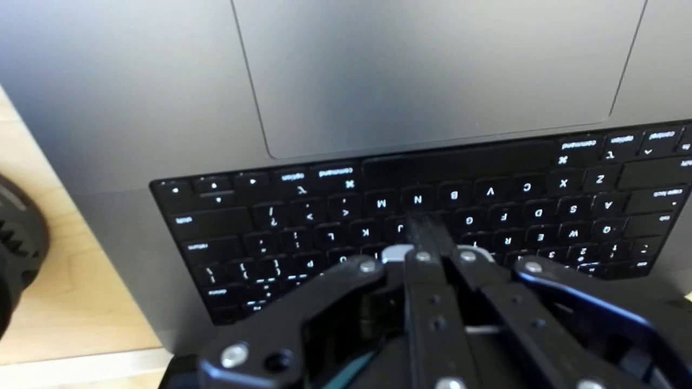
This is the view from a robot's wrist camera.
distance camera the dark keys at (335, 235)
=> 21.7 cm
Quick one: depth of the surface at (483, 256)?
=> 12.8 cm
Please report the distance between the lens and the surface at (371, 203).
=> 20.7 cm
